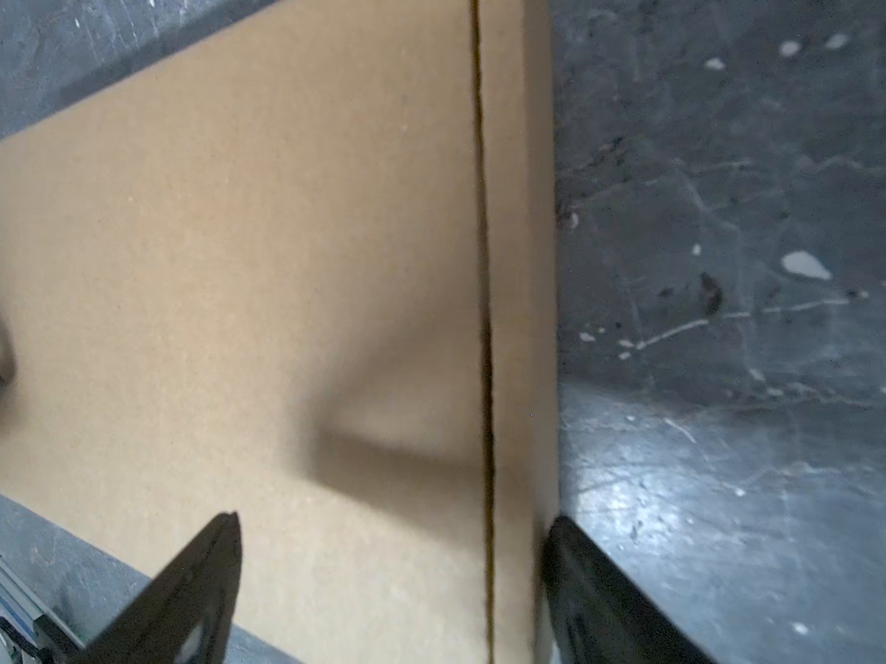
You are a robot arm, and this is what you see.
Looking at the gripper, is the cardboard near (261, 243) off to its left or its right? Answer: left
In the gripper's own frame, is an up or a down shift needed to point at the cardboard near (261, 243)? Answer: up
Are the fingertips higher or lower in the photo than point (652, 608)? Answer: higher
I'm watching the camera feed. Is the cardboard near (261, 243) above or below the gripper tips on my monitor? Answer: above
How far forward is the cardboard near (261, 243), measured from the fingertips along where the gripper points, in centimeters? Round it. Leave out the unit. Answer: 4
